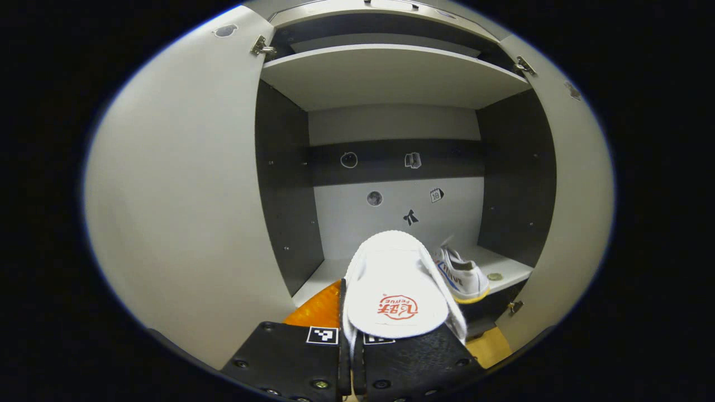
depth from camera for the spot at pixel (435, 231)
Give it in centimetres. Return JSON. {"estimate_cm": 46.8}
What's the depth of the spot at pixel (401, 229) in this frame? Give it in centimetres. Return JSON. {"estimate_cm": 47.1}
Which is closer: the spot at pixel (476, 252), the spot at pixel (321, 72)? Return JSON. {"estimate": "spot at pixel (321, 72)"}
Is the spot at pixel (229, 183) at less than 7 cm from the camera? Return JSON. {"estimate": false}
